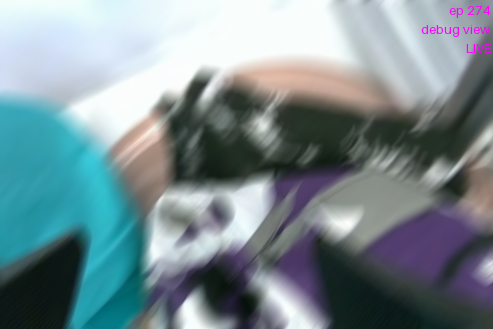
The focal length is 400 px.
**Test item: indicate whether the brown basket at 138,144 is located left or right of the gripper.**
left

